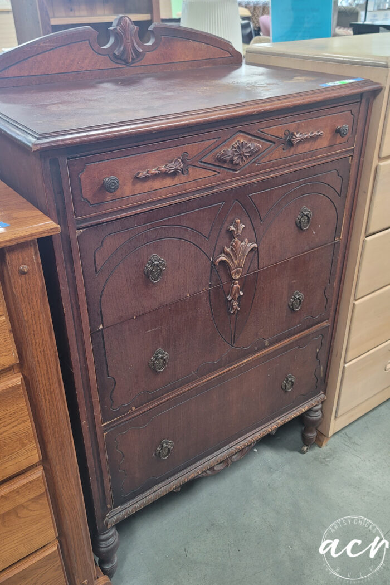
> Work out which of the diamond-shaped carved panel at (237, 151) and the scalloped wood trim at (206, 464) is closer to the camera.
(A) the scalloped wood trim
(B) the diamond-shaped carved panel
(B) the diamond-shaped carved panel
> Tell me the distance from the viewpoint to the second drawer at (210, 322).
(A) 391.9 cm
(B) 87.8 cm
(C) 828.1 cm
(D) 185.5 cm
(D) 185.5 cm
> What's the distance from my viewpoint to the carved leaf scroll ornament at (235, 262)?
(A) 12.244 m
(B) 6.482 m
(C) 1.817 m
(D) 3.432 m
(C) 1.817 m
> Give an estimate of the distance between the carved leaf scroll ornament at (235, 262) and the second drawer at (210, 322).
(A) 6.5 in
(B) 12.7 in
(A) 6.5 in
